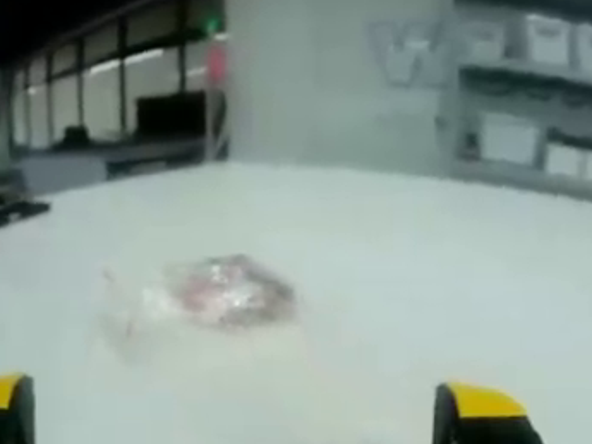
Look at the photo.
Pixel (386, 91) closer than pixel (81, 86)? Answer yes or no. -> yes
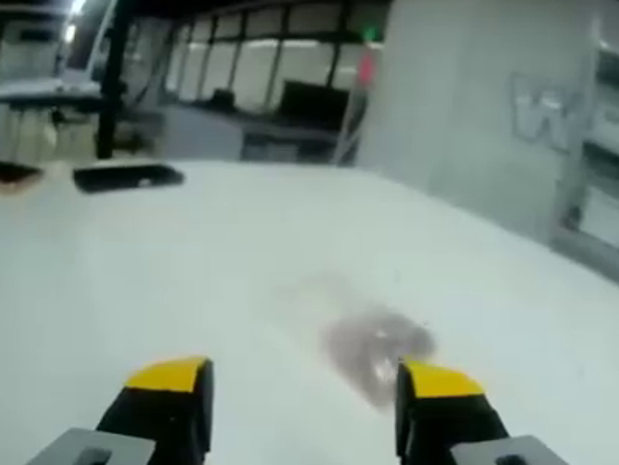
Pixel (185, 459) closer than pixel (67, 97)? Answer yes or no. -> yes
